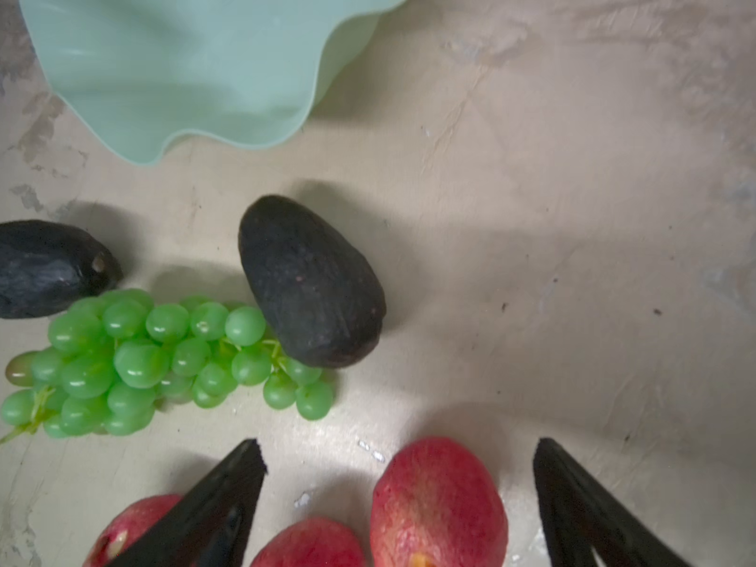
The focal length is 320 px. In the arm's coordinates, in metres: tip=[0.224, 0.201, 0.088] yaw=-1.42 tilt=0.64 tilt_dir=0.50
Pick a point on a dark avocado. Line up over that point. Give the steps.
Dark avocado: at (313, 282)
Going straight down, the gripper lands at: (430, 400)
Error right in the image ~ -0.041 m
Error up in the image ~ 0.054 m
Image right, in the arm's axes = (cos(yaw), sin(yaw)) = (cos(-1.42), sin(-1.42)) = (0.150, -0.989)
Image up, in the arm's axes = (-sin(yaw), cos(yaw)) = (0.989, 0.150)
Move = error right * image right + error up * image up = -0.041 * (0.150, -0.989) + 0.054 * (0.989, 0.150) = (0.047, 0.049) m
New position = tip + move = (0.224, 0.201) + (0.047, 0.049) = (0.271, 0.250) m
Length of the move = sqrt(0.047**2 + 0.049**2) = 0.068 m
Already lined up (within 0.02 m)? 0.068 >= 0.02, so no
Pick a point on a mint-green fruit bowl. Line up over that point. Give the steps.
Mint-green fruit bowl: at (162, 69)
Going straight down, the gripper lands at: (430, 400)
Error right in the image ~ -0.164 m
Error up in the image ~ 0.187 m
Image right, in the arm's axes = (cos(yaw), sin(yaw)) = (cos(-1.42), sin(-1.42)) = (0.150, -0.989)
Image up, in the arm's axes = (-sin(yaw), cos(yaw)) = (0.989, 0.150)
Move = error right * image right + error up * image up = -0.164 * (0.150, -0.989) + 0.187 * (0.989, 0.150) = (0.160, 0.190) m
New position = tip + move = (0.224, 0.201) + (0.160, 0.190) = (0.384, 0.391) m
Length of the move = sqrt(0.160**2 + 0.190**2) = 0.248 m
Already lined up (within 0.02 m)? 0.248 >= 0.02, so no
